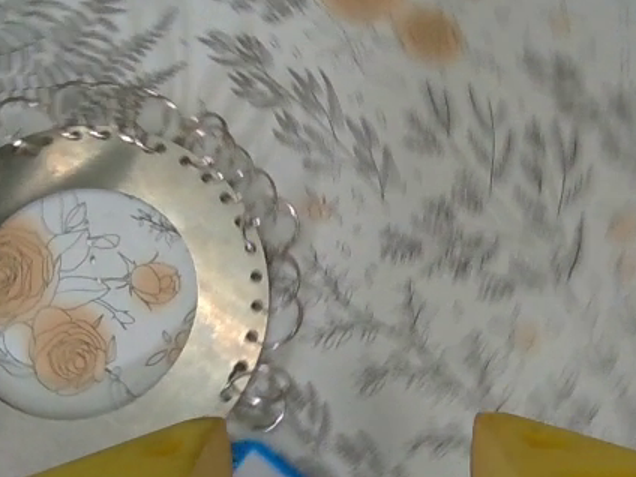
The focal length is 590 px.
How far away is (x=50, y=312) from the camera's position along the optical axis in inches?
8.74

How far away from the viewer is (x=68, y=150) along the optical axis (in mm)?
238

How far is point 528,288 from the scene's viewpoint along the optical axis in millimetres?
235

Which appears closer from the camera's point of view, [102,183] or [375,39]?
[102,183]

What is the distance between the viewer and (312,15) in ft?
0.856

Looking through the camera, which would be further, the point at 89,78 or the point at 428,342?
the point at 89,78

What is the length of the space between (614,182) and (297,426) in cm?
16.9

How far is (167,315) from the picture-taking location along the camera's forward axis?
224mm

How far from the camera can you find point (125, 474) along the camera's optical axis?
0.074 metres

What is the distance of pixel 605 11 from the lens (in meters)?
0.272

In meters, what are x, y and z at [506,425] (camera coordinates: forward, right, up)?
(0.083, 0.027, -0.027)

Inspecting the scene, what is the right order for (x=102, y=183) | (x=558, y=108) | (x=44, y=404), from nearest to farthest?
(x=44, y=404)
(x=102, y=183)
(x=558, y=108)

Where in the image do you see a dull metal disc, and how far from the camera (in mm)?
(218,267), 229 mm

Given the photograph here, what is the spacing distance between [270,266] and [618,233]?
148 mm

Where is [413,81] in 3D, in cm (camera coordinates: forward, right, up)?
(25.5, 4.2, 6.9)

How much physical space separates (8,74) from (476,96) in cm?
19.9

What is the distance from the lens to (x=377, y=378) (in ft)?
0.730

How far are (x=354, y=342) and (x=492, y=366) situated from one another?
0.055 metres
